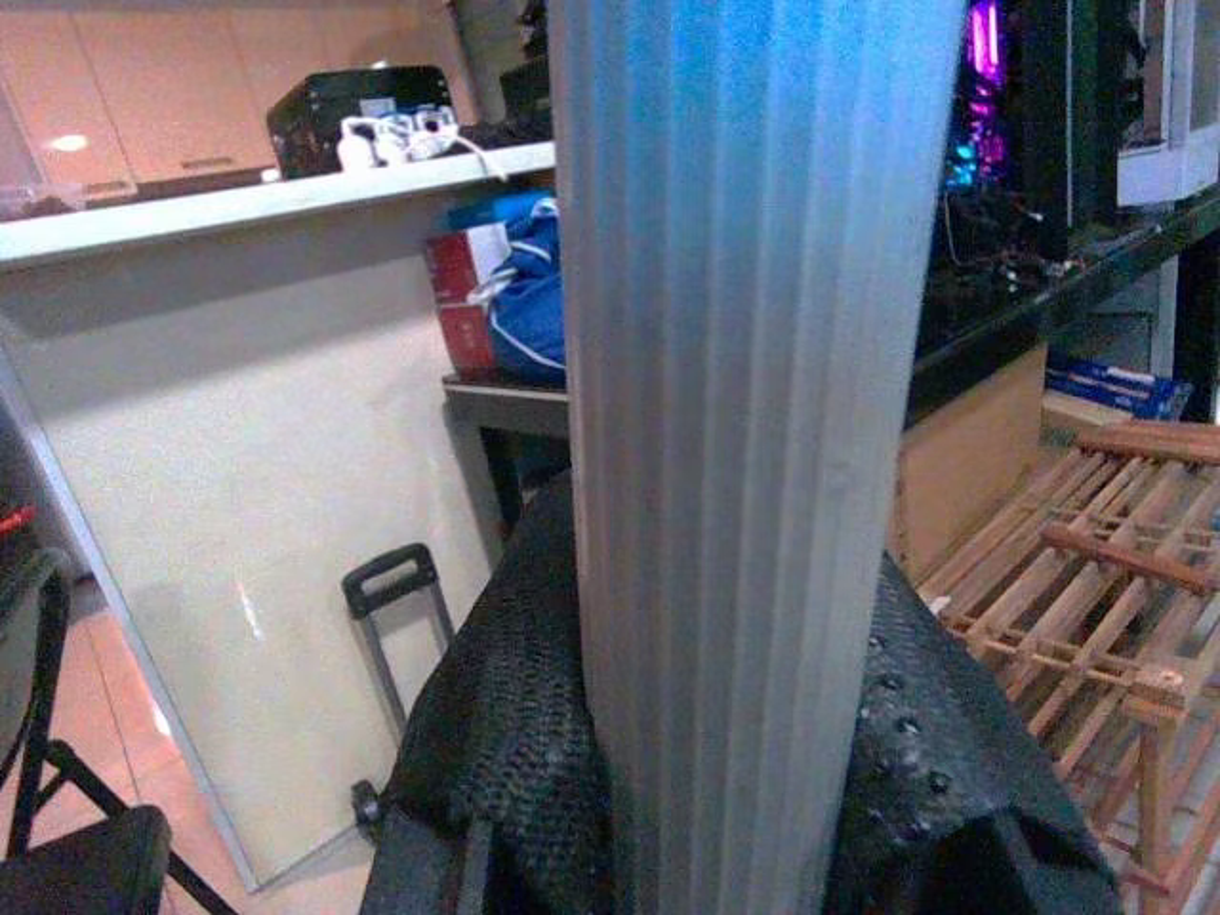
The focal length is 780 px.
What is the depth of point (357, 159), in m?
1.324
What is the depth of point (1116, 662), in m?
0.658
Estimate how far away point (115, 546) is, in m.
1.017
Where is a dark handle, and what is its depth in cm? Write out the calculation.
Pixel: (363, 605)
Edges: (347, 599), (430, 556)
Apparent span = sqrt((430 - 347)^2 + (599 - 556)^2) = 93 px
Real span: about 14.1 cm
Depth = focal length * real span / apparent span = 780 * 14.1 / 93 = 118.3 cm
